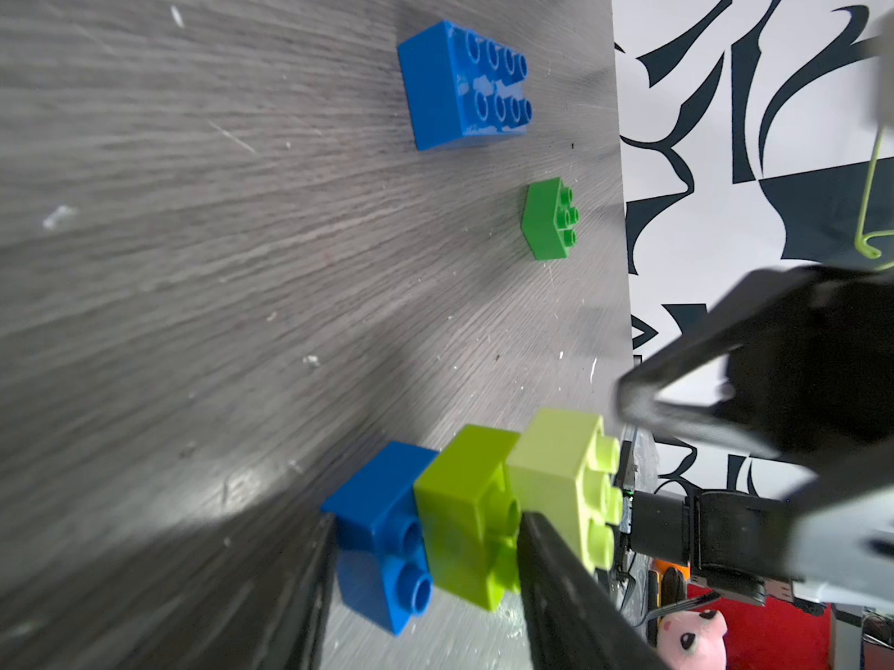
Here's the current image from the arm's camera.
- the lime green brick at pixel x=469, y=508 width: 23 millimetres.
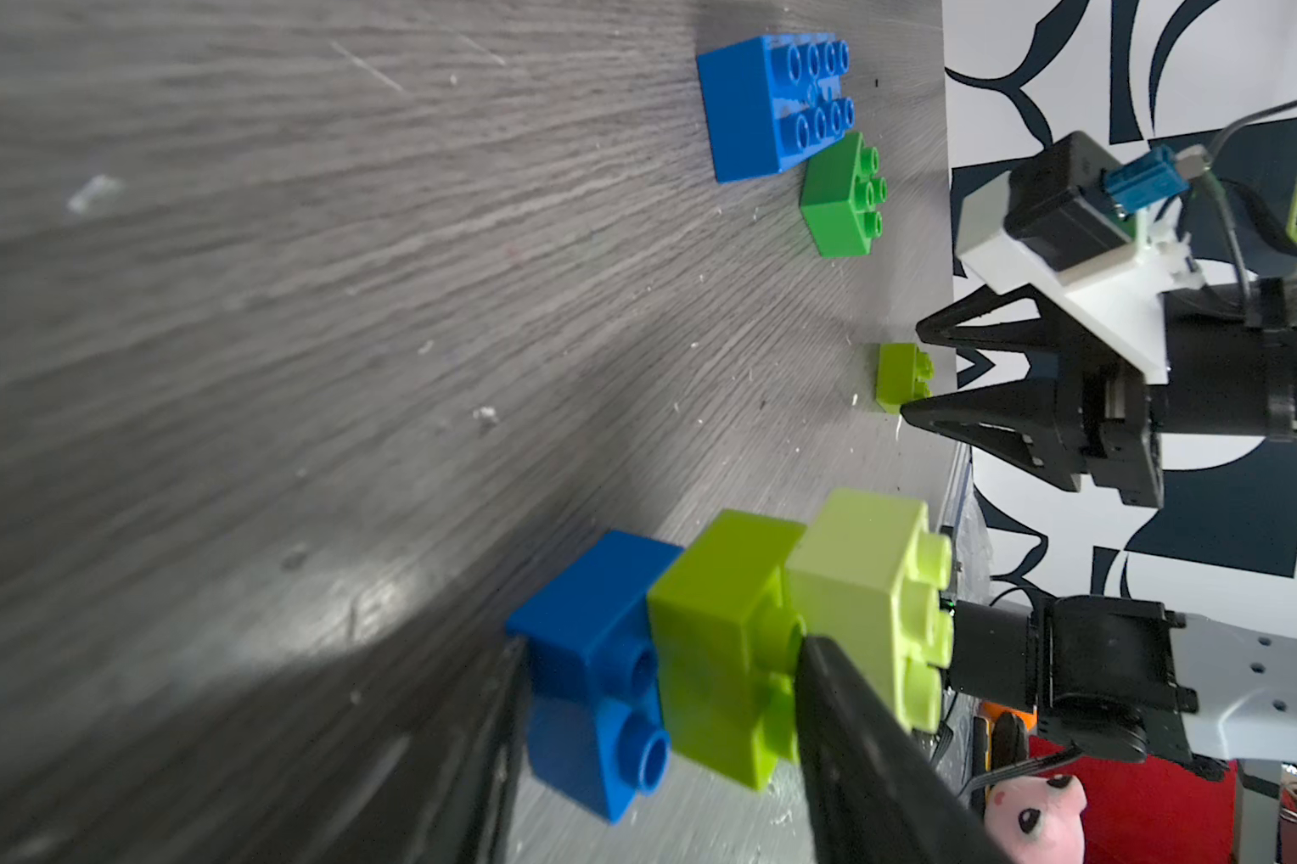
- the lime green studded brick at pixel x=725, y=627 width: 21 millimetres.
